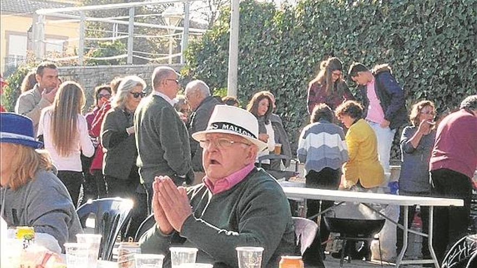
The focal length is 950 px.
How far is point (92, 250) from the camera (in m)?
3.535
